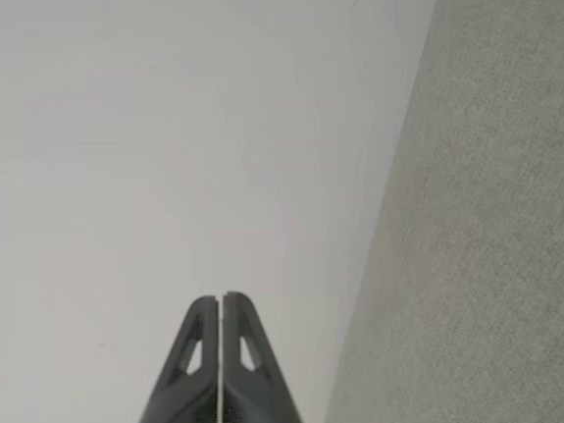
1. Depth estimate for the spot at (518, 132), please.
about 23.9cm
2. In this picture, how far from the camera is the spot at (482, 141)?
about 27.0cm
3. Let me know the depth of the spot at (361, 399).
about 45.7cm
4. Less than 50cm between the lens and the spot at (456, 320)? True or false?
true
